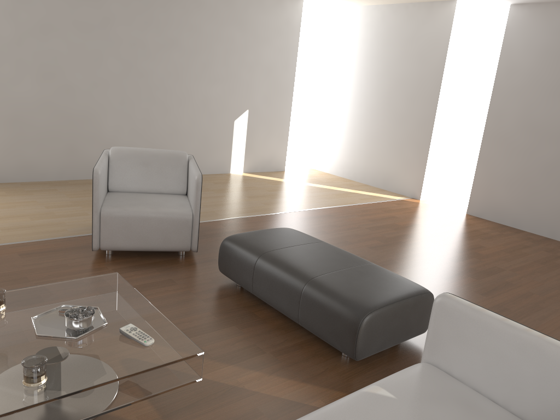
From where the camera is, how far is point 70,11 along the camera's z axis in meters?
5.24

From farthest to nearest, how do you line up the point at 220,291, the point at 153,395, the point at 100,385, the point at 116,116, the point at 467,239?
the point at 116,116
the point at 467,239
the point at 220,291
the point at 153,395
the point at 100,385

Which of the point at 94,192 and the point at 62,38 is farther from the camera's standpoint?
the point at 62,38

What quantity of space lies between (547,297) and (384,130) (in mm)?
3877

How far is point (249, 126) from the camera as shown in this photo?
714 centimetres

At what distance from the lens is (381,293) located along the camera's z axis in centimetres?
258

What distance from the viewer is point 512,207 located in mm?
5754

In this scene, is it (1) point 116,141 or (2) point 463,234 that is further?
(1) point 116,141

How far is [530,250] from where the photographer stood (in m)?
4.91

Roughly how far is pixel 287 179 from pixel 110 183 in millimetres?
3546

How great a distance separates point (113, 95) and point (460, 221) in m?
4.39

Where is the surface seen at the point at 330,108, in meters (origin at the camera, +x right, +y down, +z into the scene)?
(0.81, -1.66, 7.89)

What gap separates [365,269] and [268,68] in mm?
4878

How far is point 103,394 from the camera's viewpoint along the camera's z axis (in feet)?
5.56

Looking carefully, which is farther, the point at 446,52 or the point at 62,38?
the point at 446,52

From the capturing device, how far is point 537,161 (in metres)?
5.49

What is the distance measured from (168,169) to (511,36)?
4.26m

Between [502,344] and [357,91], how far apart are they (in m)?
6.19

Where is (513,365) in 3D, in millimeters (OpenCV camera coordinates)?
(792, 525, 1643)

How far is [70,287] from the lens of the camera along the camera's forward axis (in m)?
2.36

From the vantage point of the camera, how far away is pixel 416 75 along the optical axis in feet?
21.7

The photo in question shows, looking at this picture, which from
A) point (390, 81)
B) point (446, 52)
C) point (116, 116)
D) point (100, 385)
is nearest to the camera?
point (100, 385)

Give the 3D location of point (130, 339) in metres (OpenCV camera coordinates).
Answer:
(-0.61, 0.53, 1.97)
